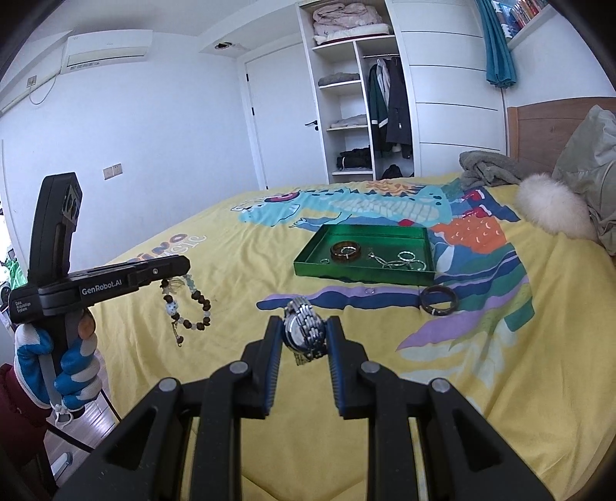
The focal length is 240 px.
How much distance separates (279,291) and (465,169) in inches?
37.34

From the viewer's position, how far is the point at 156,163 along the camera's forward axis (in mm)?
1616

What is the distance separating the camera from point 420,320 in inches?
13.71

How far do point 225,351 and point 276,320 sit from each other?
1.002 feet

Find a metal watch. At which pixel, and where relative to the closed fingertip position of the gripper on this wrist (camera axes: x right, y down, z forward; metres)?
[304, 332], offset (-0.001, -0.001, -0.017)

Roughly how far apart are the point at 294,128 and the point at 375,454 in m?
2.69

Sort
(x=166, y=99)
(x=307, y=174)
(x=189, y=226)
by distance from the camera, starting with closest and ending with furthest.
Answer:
(x=189, y=226) < (x=166, y=99) < (x=307, y=174)

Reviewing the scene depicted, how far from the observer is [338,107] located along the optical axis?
1.89m

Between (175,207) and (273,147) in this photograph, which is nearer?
(175,207)

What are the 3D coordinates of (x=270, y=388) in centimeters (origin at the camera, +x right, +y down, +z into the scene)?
(-1.2, 4.6, 7.4)

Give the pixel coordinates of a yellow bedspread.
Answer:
[501,385]

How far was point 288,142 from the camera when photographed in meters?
2.41

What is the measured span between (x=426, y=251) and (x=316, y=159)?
2.13 meters

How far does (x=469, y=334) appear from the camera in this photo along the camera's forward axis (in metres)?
0.28

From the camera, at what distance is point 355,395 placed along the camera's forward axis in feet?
0.23

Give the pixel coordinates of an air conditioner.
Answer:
(108, 50)

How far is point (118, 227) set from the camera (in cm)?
140.6

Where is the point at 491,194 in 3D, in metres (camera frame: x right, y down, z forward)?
(0.658, -0.228, 0.618)

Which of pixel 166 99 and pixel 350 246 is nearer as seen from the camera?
pixel 350 246

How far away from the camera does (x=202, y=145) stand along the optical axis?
2.02 m

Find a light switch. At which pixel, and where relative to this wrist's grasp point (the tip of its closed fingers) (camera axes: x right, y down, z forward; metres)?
(115,168), offset (-1.464, -0.740, 1.159)
